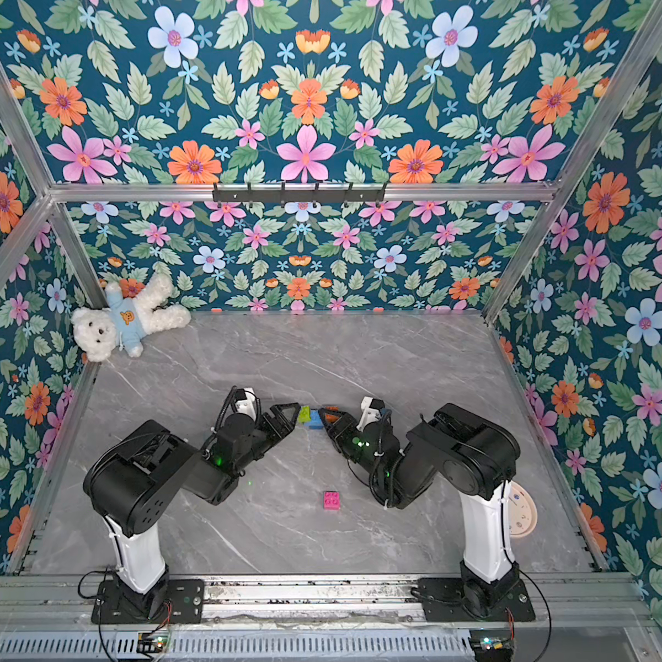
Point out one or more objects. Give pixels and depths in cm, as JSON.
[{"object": "pink lego brick", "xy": [332, 500], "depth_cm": 85.7}, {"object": "white teddy bear blue shirt", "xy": [122, 323], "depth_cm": 109.9}, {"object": "black hook rail", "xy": [318, 195], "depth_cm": 92.9}]
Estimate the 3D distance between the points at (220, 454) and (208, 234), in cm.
59.0
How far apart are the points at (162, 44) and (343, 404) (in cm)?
84.6
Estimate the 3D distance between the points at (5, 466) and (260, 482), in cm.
53.3
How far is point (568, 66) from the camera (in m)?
0.769
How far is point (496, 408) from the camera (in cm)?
101.8
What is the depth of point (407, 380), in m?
1.081
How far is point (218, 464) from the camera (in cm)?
76.5
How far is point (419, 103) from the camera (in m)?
0.813
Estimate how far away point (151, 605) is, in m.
0.654
